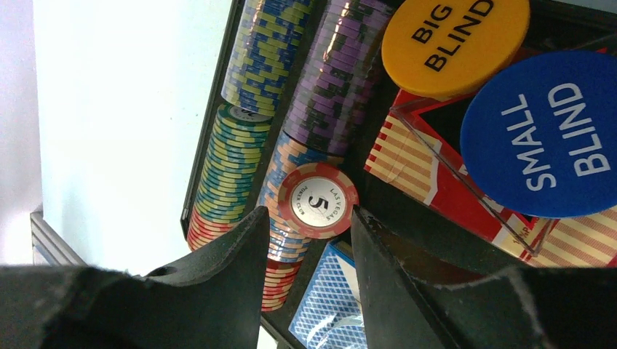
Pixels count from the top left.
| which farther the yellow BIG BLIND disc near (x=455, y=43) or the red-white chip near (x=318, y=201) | red-white chip |
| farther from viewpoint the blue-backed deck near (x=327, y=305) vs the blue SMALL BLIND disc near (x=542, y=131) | blue-backed deck |
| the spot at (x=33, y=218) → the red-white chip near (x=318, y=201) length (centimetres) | 75.8 |
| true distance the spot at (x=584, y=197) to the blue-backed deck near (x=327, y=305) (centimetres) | 11.7 |
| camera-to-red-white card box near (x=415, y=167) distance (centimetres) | 12.7 |
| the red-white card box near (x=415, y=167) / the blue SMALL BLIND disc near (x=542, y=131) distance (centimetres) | 4.5 |
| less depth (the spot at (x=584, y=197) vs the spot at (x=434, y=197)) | spot at (x=584, y=197) |
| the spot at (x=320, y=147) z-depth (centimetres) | 14.6 |
